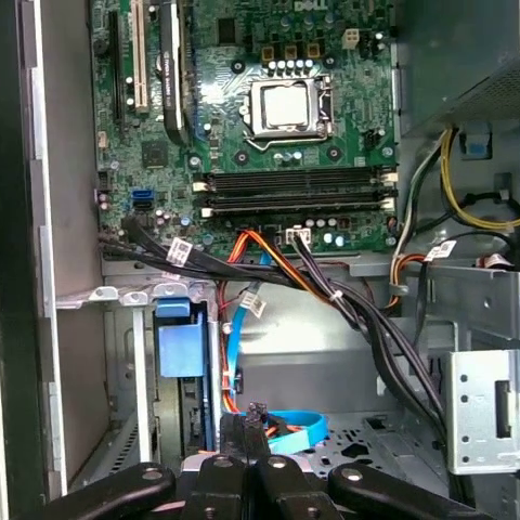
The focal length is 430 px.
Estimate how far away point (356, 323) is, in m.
0.29
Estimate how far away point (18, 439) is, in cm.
20.3
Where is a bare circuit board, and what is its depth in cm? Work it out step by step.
Location: (245, 111)
Endpoints: (95, 127), (393, 127)
Size in pixels = 393 − 95 = 298 px
True size ≈ 24.4 cm
Depth = focal length × true size / size in pixels = 430 × 24.4 / 298 = 35.2 cm
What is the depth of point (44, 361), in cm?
20.7
